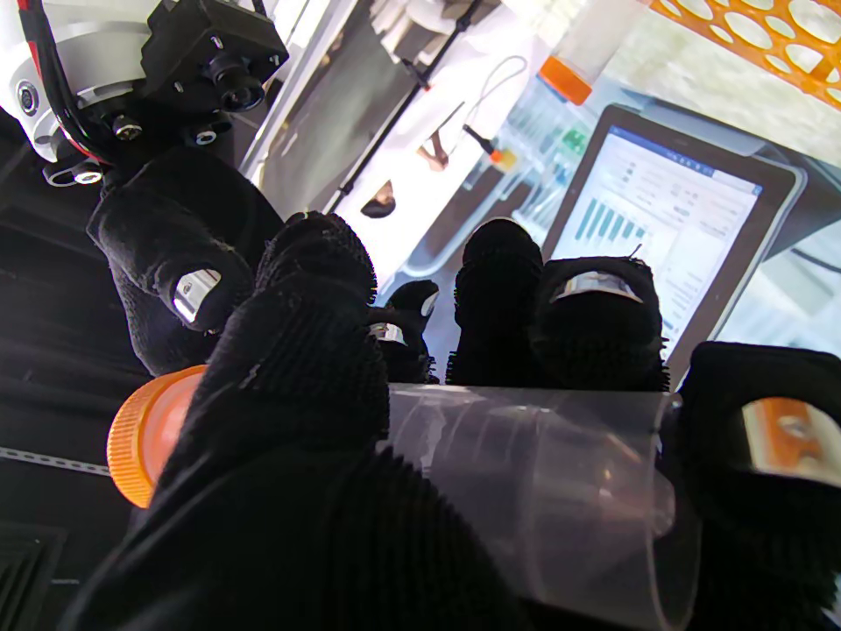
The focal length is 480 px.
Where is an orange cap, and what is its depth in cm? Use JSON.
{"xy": [556, 73], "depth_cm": 28.3}
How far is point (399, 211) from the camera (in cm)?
125.5
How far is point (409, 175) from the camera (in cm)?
129.2
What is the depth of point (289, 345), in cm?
7.3
